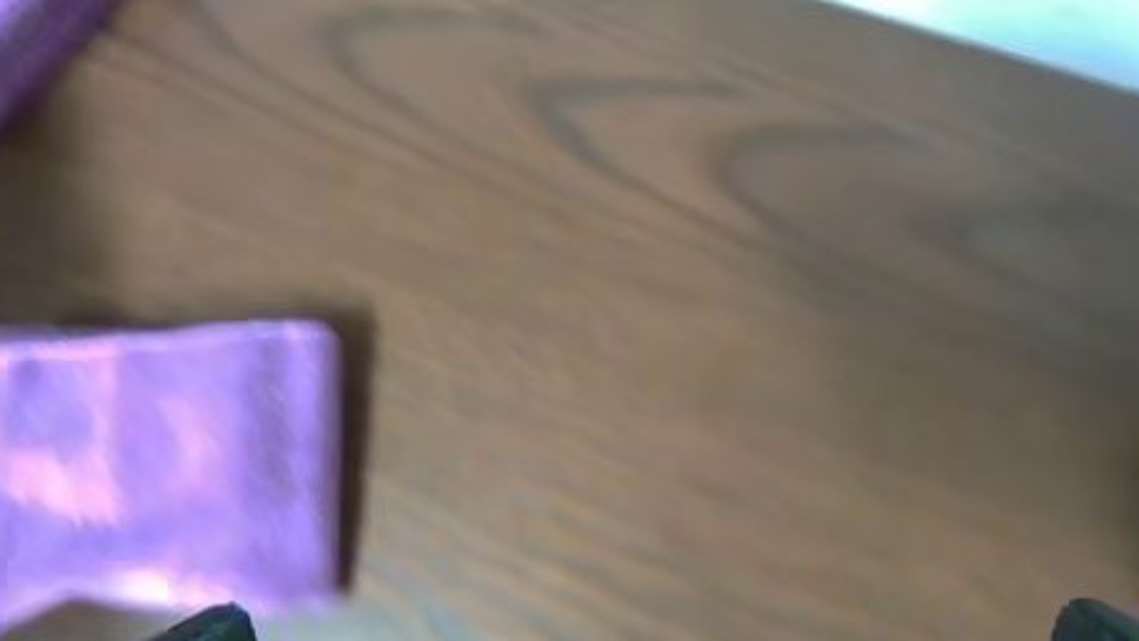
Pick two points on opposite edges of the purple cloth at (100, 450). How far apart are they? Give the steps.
Real size ≈ 10.3 cm
Opposite edges: (85, 333), (120, 604)
Apparent size = √((120 − 85)² + (604 − 333)²) = 273 px
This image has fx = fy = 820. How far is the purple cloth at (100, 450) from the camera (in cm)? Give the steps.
Distance = focal length × real size ÷ apparent size = 820 × 10.3 ÷ 273 = 30.9 cm
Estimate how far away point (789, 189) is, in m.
0.39
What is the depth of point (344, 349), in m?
0.36
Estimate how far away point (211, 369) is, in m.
0.31
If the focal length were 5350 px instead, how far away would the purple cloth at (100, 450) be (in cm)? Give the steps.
Distance = focal length × real size ÷ apparent size = 5350 × 10.3 ÷ 273 = 201.8 cm
